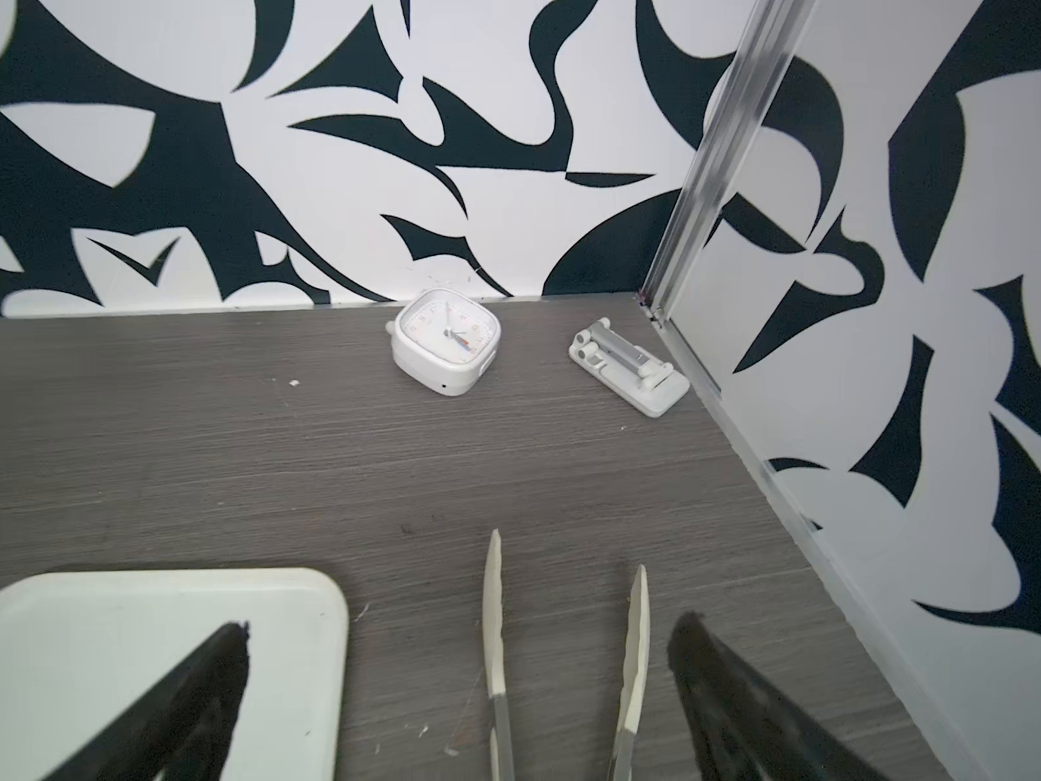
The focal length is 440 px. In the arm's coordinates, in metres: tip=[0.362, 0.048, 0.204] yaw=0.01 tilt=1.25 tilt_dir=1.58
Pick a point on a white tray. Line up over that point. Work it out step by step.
White tray: at (64, 646)
Going straight down, the gripper lands at: (451, 771)
Offset right in the image: about -0.228 m
Offset up in the image: about 0.053 m
Image right, in the arm's axes = (cos(yaw), sin(yaw)) = (cos(0.01), sin(0.01)) = (1.000, 0.010)
Image up, in the arm's axes = (-sin(yaw), cos(yaw)) = (-0.010, 1.000)
Move = offset right * image right + offset up * image up = -0.228 * (1.000, 0.010) + 0.053 * (-0.010, 1.000) = (-0.229, 0.051) m
New position = tip + move = (0.362, 0.048) + (-0.229, 0.051) = (0.133, 0.099) m
Distance to move = sqrt((-0.229)^2 + 0.051^2) = 0.235 m
Lined up already (within 0.02 m)? 0.235 >= 0.02, so no
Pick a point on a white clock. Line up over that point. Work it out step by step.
White clock: at (446, 332)
Going straight down, the gripper lands at: (451, 771)
Offset right in the image: about -0.010 m
Offset up in the image: about 0.296 m
Image right, in the arm's axes = (cos(yaw), sin(yaw)) = (cos(0.01), sin(0.01)) = (1.000, 0.010)
Image up, in the arm's axes = (-sin(yaw), cos(yaw)) = (-0.010, 1.000)
Move = offset right * image right + offset up * image up = -0.010 * (1.000, 0.010) + 0.296 * (-0.010, 1.000) = (-0.013, 0.296) m
New position = tip + move = (0.362, 0.048) + (-0.013, 0.296) = (0.349, 0.344) m
Distance to move = sqrt((-0.013)^2 + 0.296^2) = 0.296 m
Lined up already (within 0.02 m)? 0.296 >= 0.02, so no
